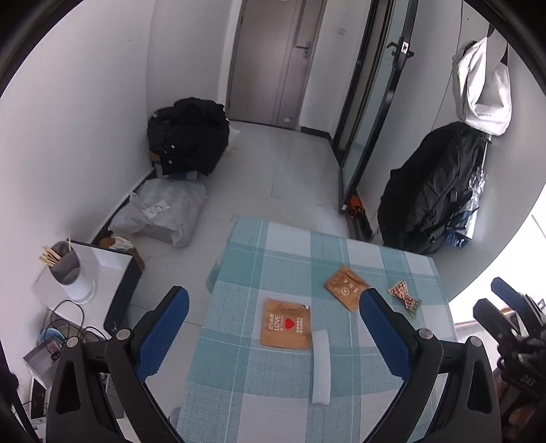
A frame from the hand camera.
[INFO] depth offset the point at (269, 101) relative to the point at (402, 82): 1299 millimeters.
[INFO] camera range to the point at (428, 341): 56 millimeters.
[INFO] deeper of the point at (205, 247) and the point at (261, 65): The point at (261, 65).
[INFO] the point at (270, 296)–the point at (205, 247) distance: 637 millimeters.
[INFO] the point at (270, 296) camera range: 276 millimeters.
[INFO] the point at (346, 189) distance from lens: 1173 millimeters.
